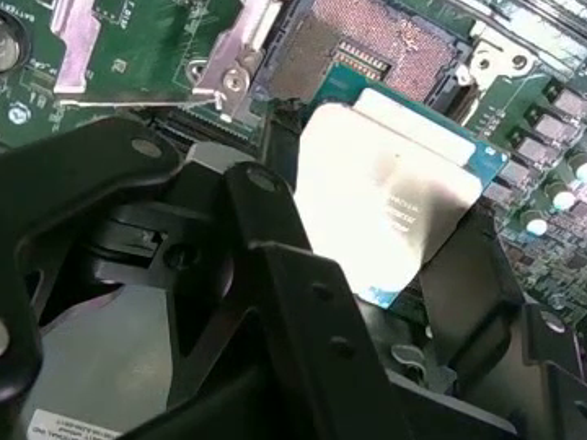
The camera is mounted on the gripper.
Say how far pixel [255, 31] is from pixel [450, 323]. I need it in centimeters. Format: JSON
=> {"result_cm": 11.8}
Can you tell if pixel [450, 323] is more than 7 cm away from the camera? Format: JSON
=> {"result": true}
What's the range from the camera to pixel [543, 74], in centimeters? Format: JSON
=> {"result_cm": 21.7}
